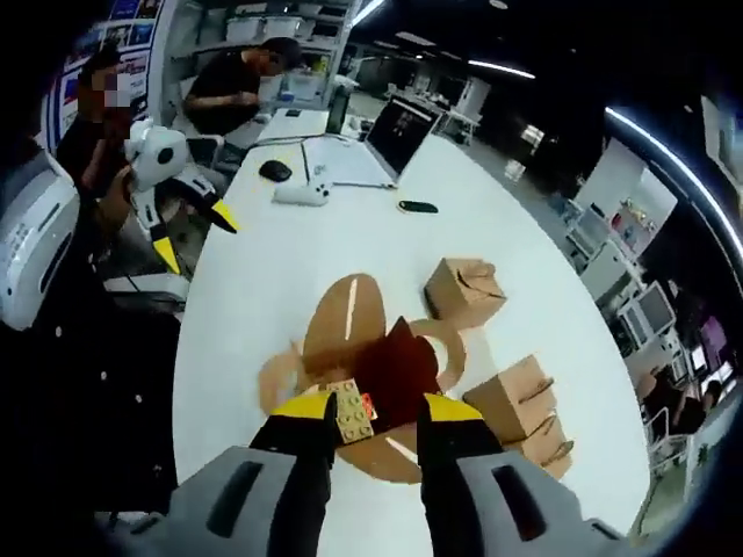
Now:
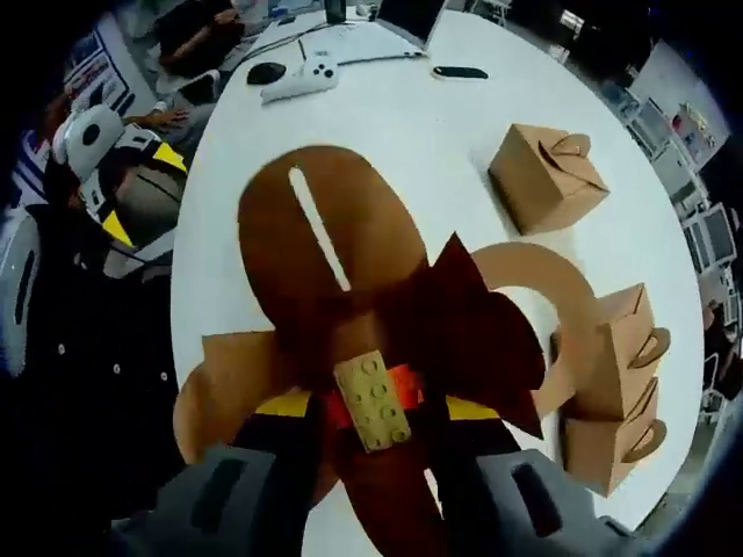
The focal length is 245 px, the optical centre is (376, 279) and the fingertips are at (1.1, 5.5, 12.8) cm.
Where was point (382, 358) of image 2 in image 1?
[355, 383]
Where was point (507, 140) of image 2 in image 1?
[438, 269]
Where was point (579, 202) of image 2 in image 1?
[481, 306]
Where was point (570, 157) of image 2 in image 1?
[479, 278]
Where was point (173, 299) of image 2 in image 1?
[180, 341]
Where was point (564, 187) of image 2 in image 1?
[470, 298]
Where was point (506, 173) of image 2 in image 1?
[435, 289]
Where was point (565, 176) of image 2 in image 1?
[472, 291]
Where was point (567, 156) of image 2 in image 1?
[476, 277]
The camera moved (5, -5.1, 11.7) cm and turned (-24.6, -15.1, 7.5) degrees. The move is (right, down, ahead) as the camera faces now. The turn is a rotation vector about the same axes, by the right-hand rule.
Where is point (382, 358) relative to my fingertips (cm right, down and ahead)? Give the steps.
In image 1: (355, 383)
Lens distortion: too large to triangulate
Depth by eye ≈ 13.7 cm
Right of the camera = (x - centre x) × depth / focal length = (382 - 376) × 13.7 / 245 = 0.3 cm
Down from the camera = (y - centre y) × depth / focal length = (358 - 279) × 13.7 / 245 = 4.4 cm
Offset = (right, down, depth) - fingertips = (0.3, 4.4, 13.7) - (1.1, 5.5, 12.8) = (-0.8, -1.1, 0.9) cm
If I closed now, would that point be between the fingertips? maybe
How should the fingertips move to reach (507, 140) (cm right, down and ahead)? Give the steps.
In image 1: (438, 269)
Lens distortion: too large to triangulate
Depth by eye ≈ 19.8 cm
Right of the camera ≈ 13.6 cm
Down from the camera ≈ -14.4 cm
Offset = (right, down, depth) - fingertips = (13.6, -14.4, 19.8) - (1.1, 5.5, 12.8) = (12.5, -19.9, 7.0) cm
If I closed now, would that point be between the fingertips? no
